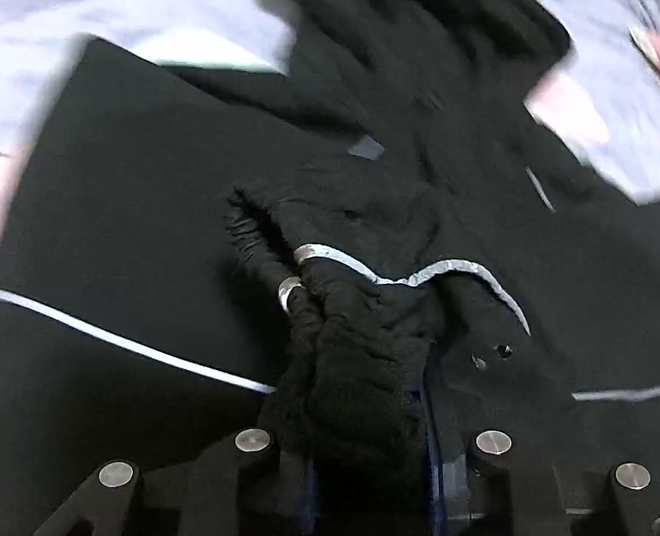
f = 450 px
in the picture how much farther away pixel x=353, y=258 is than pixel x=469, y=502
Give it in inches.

2.2 inches

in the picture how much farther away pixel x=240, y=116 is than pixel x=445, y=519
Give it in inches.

5.7 inches

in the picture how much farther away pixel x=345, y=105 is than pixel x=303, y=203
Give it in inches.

5.2 inches

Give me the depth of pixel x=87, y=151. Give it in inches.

7.1 inches

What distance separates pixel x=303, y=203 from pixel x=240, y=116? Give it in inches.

3.9 inches

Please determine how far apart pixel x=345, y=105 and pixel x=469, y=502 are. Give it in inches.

9.5 inches

